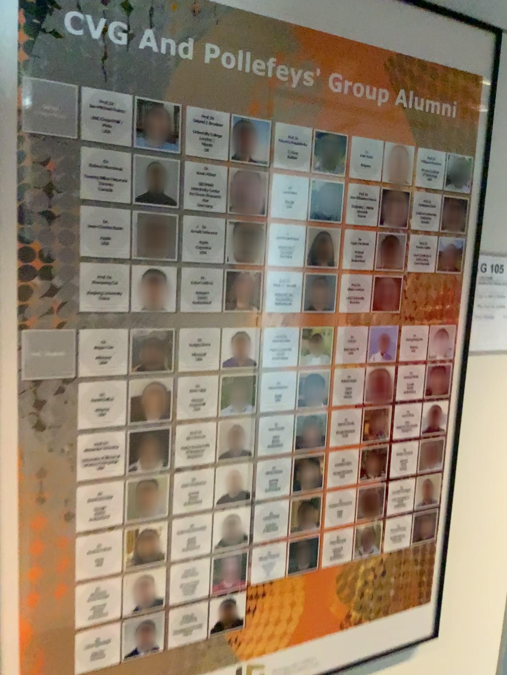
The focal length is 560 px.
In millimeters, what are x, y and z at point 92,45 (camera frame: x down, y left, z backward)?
(-391, 219, -771)

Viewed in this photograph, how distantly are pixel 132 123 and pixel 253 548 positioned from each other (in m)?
0.74

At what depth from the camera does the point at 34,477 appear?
816mm

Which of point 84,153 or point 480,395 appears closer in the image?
point 84,153

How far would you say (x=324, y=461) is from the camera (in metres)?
1.05

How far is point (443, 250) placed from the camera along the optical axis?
1122 mm

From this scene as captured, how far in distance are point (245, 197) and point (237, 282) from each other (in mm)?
136

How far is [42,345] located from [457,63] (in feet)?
3.00

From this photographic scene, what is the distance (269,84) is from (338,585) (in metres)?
0.93

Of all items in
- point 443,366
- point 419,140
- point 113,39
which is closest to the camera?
point 113,39

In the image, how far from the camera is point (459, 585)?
4.32ft

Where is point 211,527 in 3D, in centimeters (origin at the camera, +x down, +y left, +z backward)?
(34, 7, -96)

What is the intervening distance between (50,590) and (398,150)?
942 millimetres

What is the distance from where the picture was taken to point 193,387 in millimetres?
913

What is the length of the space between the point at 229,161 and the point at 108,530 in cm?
61

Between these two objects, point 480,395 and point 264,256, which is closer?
point 264,256

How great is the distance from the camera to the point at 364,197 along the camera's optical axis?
102 centimetres

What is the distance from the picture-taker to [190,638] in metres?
0.97

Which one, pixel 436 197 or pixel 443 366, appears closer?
pixel 436 197

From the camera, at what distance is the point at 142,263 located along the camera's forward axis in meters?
0.85

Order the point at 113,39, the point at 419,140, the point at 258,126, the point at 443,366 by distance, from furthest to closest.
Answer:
the point at 443,366 > the point at 419,140 > the point at 258,126 > the point at 113,39

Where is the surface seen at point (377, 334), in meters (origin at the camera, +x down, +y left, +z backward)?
(0.01, -0.24, -1.07)

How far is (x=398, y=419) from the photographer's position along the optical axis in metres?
1.13
